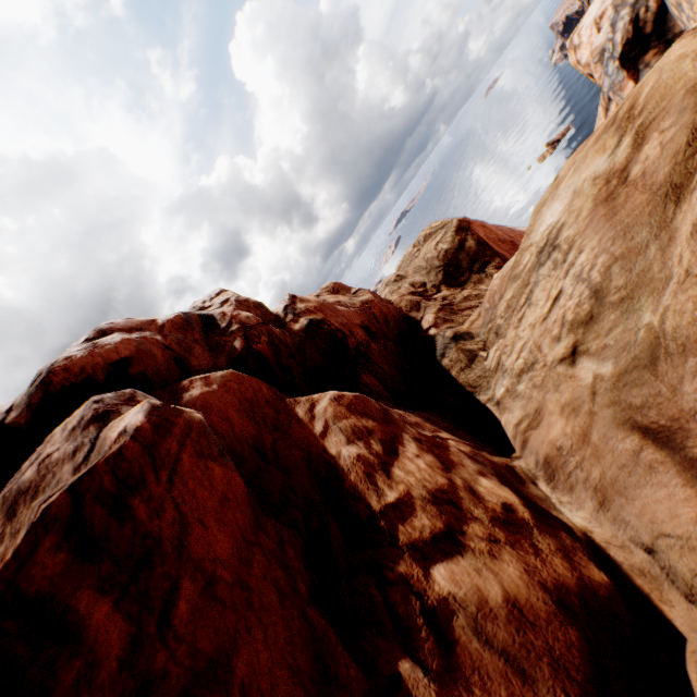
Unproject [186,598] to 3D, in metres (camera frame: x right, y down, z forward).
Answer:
(-1.83, 2.83, 3.94)

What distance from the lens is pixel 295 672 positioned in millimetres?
4059

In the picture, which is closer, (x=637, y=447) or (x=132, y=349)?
(x=637, y=447)

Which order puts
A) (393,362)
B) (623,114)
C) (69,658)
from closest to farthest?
(69,658), (623,114), (393,362)

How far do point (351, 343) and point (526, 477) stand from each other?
8.08m

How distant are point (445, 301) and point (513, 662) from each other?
51.1 feet

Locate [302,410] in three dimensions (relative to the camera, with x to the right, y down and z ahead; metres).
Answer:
(-1.18, 1.57, 8.90)

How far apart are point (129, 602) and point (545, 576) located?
208 inches

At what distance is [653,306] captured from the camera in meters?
6.00

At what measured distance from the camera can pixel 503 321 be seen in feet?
37.7

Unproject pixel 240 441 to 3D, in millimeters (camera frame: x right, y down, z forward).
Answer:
(-2308, 1983, 7422)

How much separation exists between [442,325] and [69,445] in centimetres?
1391

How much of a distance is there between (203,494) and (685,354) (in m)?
7.39

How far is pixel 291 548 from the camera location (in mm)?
5422

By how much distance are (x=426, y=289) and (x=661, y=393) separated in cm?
1547

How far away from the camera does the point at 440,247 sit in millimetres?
21016

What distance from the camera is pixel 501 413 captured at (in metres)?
10.2

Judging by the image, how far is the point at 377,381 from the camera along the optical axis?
1316cm

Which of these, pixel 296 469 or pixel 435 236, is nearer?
pixel 296 469

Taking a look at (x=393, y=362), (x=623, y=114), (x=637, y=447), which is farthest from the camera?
(x=393, y=362)

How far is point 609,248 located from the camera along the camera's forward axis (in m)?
7.28

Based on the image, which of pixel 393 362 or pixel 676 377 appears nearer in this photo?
pixel 676 377

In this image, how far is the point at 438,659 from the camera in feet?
14.2
